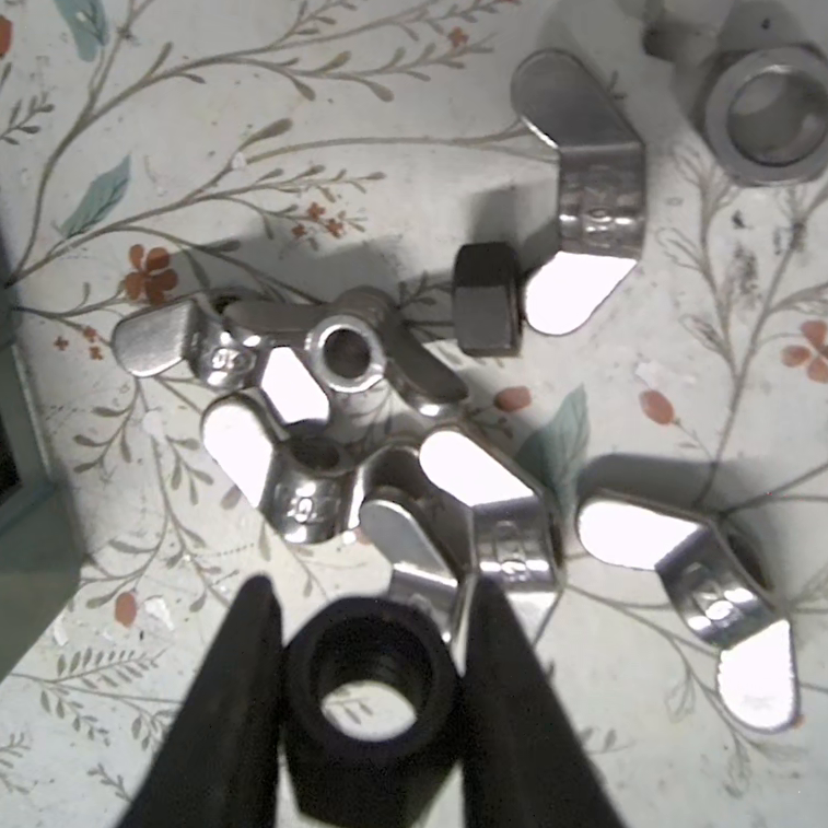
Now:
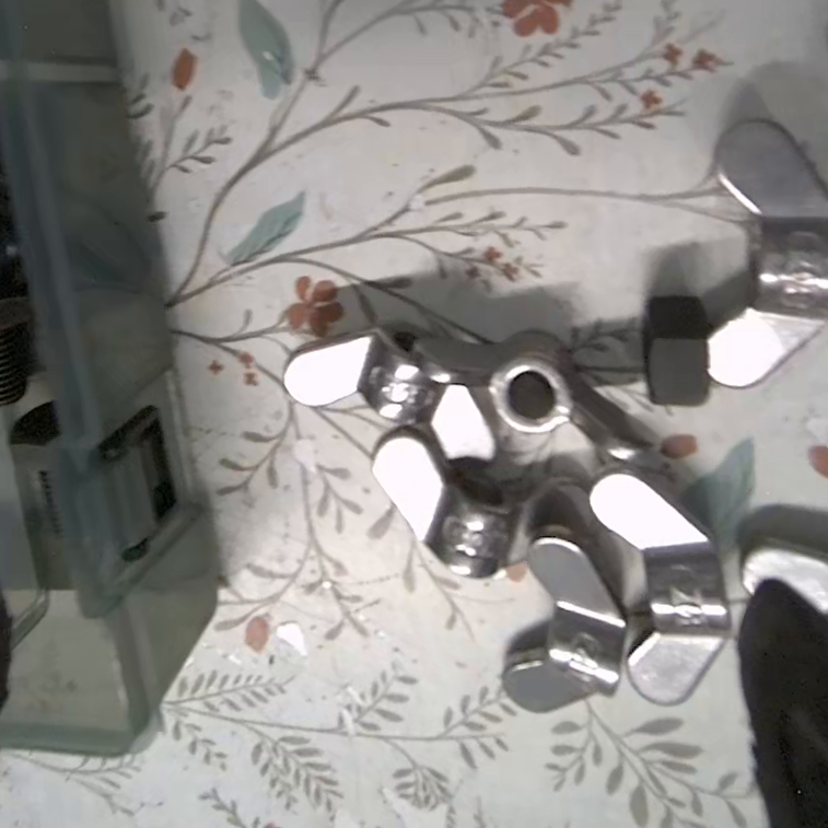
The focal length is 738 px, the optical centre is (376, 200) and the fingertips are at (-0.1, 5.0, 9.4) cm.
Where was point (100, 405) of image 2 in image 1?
out of view
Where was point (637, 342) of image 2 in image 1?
[451, 293]
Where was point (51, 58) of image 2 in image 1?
out of view
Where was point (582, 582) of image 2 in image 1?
[411, 543]
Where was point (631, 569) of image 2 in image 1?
[468, 527]
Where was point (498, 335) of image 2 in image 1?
[329, 294]
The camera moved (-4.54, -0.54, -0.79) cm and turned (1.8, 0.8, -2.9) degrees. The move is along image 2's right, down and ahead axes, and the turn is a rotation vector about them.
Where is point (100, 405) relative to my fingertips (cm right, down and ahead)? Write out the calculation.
In image 1: out of view, so can't triangulate
Depth by eye ≈ 16.5 cm
Right of the camera ≈ -6.2 cm
Down from the camera ≈ 4.3 cm
Offset = (right, down, depth) − fingertips = (-6.2, 4.3, 16.5) − (-0.1, 5.0, 9.4) = (-6.1, -0.7, 7.1) cm
Between the fingers? no
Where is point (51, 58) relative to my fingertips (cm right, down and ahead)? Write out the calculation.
In image 1: out of view, so can't triangulate
Depth by eye ≈ 16.7 cm
Right of the camera ≈ -7.3 cm
Down from the camera ≈ -3.0 cm
Offset = (right, down, depth) − fingertips = (-7.3, -3.0, 16.7) − (-0.1, 5.0, 9.4) = (-7.2, -8.0, 7.3) cm
Between the fingers? no
